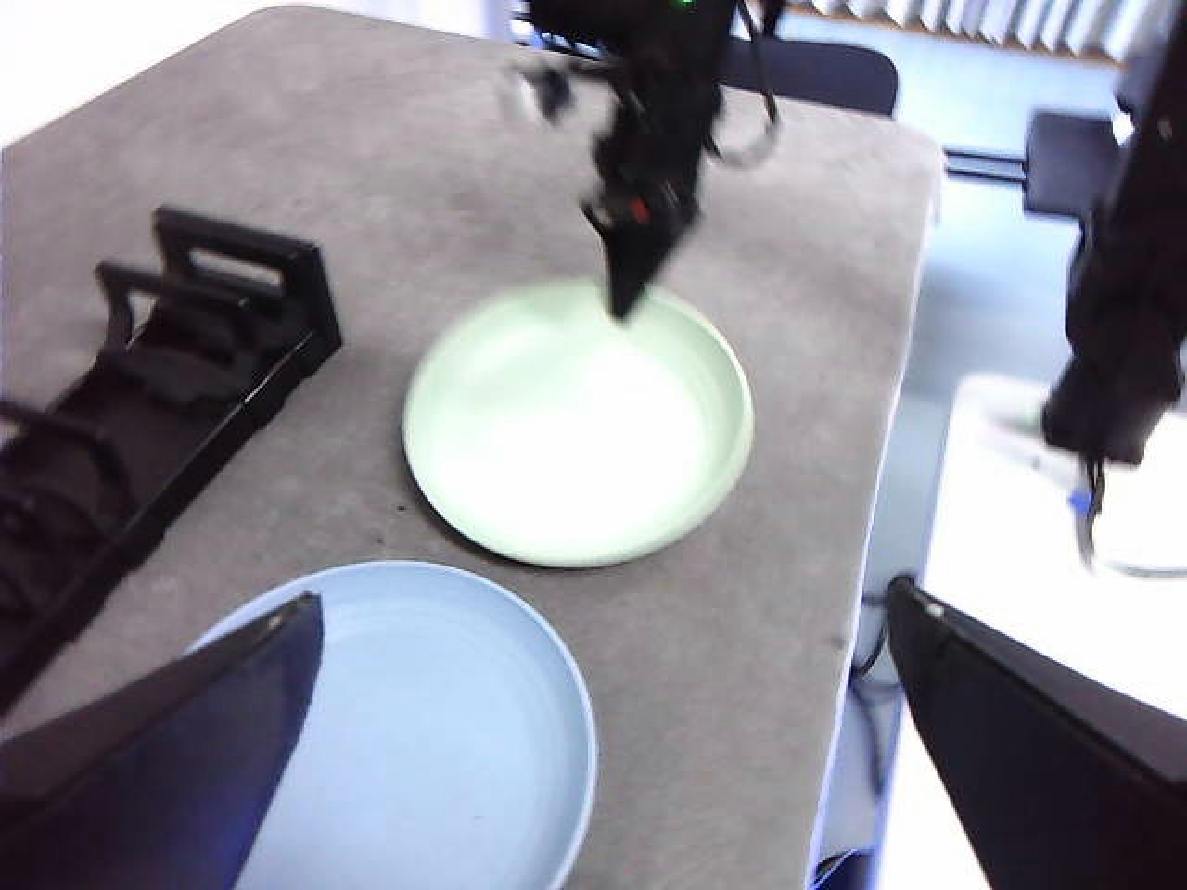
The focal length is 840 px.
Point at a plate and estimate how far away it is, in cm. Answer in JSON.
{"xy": [575, 436], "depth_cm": 52.3}
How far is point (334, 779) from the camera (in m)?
0.374
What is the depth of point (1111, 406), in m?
0.497
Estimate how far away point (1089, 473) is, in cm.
51.6
